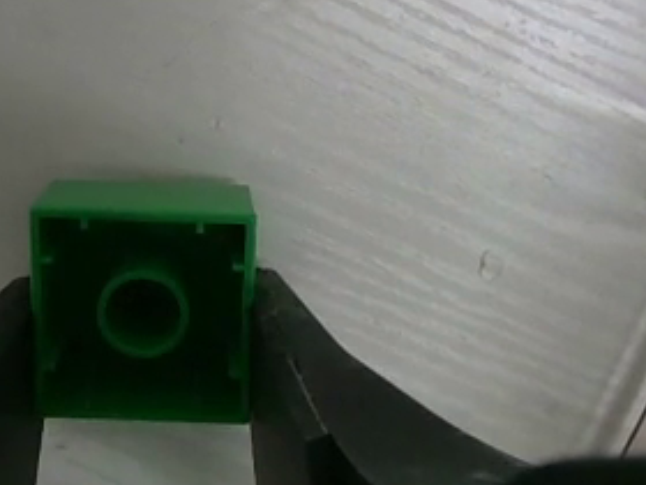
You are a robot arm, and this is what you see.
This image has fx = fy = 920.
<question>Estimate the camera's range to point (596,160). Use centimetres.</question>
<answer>Estimated at 15.5 cm.</answer>
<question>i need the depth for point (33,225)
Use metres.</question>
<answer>Close to 0.124 m.</answer>
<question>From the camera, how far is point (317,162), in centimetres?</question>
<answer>Estimated at 14.9 cm.</answer>
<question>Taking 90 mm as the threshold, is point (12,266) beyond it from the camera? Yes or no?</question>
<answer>yes</answer>
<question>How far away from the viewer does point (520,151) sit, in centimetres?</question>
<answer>Estimated at 15.3 cm.</answer>
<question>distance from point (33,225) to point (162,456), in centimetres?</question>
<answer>Around 5.4 cm, point to point.</answer>
